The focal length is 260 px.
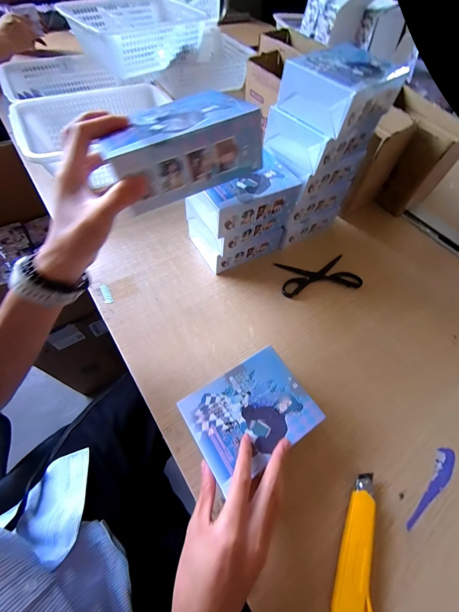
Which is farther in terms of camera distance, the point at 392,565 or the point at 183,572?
the point at 392,565

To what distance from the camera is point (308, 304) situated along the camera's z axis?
1.563ft

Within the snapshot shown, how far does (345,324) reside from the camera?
45.9 centimetres

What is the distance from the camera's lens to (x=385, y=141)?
0.454 meters

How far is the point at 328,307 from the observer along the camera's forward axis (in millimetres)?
476

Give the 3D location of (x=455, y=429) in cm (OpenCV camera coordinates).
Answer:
(32.6, 17.8, 37.1)

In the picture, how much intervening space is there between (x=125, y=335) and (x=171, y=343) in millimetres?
76

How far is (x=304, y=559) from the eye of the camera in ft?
0.946

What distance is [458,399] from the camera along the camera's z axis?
1.286ft

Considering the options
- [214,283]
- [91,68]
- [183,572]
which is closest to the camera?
[183,572]

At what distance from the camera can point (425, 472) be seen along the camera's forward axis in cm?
34.2

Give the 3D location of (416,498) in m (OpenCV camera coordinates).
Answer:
(0.238, 0.244, 0.327)

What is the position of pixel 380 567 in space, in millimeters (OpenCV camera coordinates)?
(170, 294, 289)

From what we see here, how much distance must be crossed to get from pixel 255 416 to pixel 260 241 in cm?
31.4

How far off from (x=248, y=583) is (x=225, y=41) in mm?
1411

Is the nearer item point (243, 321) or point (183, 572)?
point (183, 572)

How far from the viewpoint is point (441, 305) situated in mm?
488

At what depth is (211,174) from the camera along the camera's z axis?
257 millimetres

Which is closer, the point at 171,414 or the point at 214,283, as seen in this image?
the point at 171,414

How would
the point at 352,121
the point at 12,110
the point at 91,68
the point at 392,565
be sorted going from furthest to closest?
1. the point at 91,68
2. the point at 12,110
3. the point at 352,121
4. the point at 392,565

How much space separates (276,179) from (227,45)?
0.943 metres

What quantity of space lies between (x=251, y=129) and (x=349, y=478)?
425 millimetres

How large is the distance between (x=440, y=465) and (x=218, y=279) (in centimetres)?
43.3
